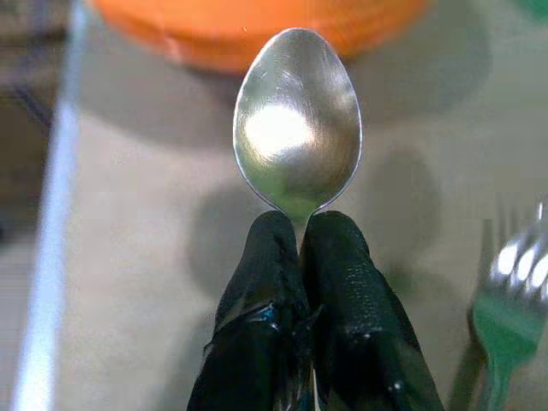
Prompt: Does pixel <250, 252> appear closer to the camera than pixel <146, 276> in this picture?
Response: yes

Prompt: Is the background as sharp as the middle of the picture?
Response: No, the background looks blurrier than the middle of the picture.

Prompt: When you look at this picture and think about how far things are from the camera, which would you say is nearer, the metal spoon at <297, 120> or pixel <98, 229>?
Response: the metal spoon at <297, 120>

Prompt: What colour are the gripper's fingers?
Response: Black.

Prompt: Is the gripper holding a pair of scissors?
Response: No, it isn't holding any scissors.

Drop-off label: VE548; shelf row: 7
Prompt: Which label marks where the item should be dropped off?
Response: The drop-off label is VE548.

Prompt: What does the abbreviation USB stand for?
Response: Universal Serial Bus.

